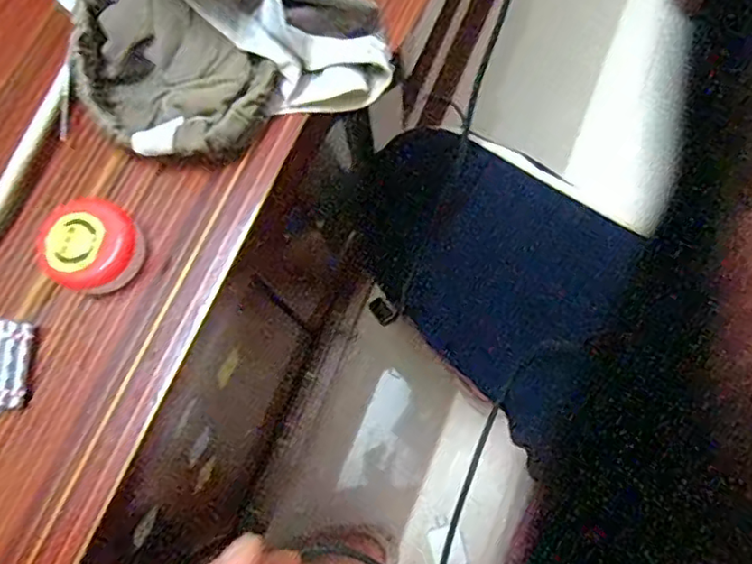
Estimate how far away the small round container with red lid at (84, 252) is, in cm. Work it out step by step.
Edges: (35, 246), (145, 246)
Actual span: about 4.9 cm
Apparent span = 145 - 35 = 110 px
Focal length: about 600 px
Depth = focal length * actual span / apparent span = 600 * 4.9 / 110 = 26.7 cm
